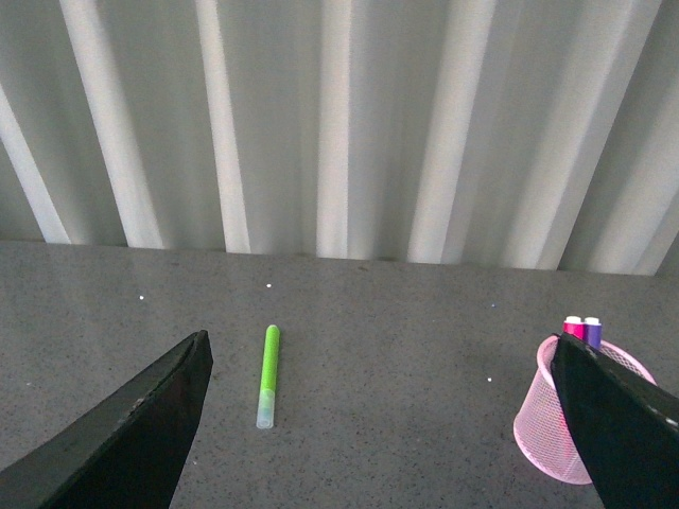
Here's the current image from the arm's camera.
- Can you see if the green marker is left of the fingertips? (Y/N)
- Y.
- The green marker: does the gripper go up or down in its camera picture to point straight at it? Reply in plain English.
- Move the hand down.
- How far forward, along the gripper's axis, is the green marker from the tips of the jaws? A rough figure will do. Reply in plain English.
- Around 25 cm to go.
